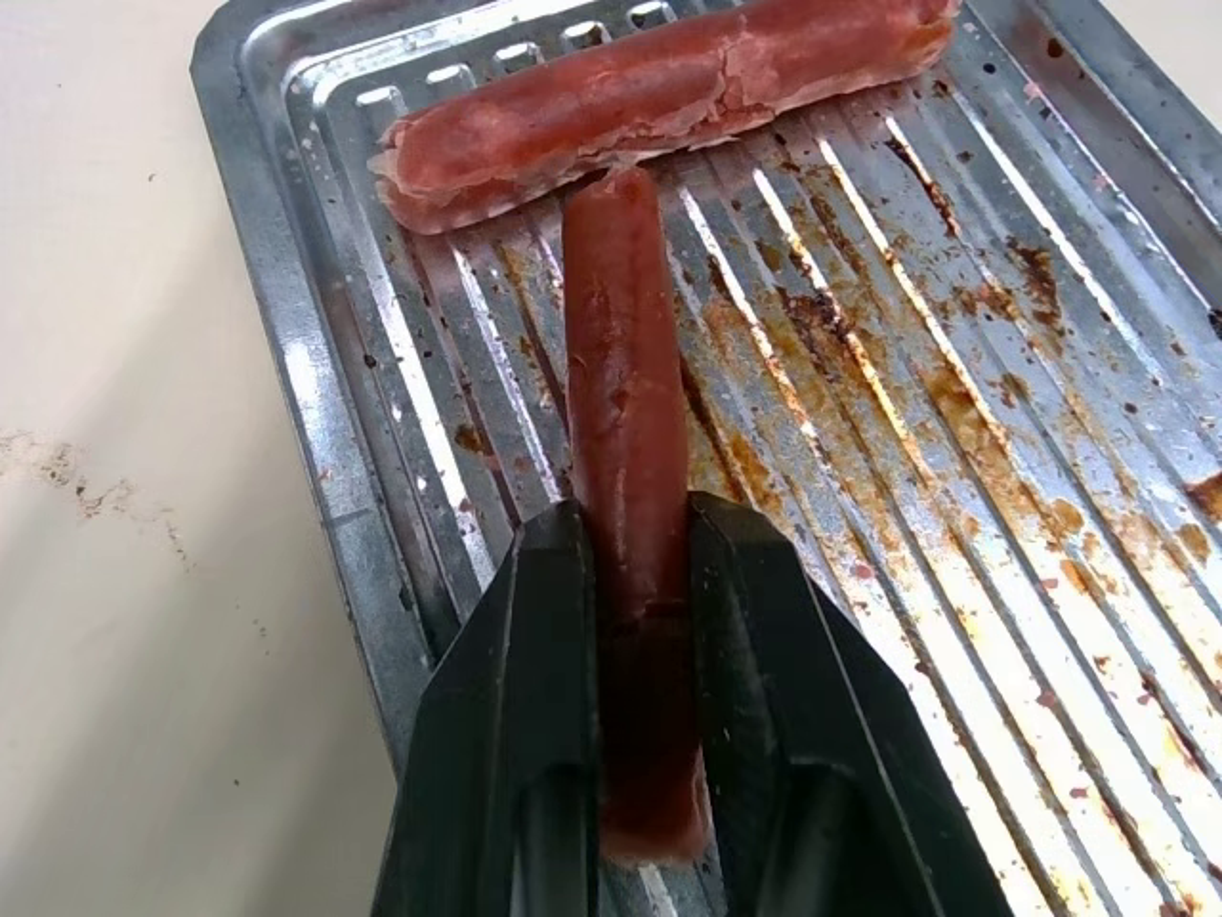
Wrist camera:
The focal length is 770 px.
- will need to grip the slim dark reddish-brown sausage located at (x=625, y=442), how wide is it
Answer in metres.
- About 0.013m, judging by the image.
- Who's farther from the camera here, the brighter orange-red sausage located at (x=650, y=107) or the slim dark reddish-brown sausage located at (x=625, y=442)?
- It would be the brighter orange-red sausage.
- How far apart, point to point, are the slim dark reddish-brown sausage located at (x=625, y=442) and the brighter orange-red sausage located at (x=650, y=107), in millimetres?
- My estimate is 58mm.
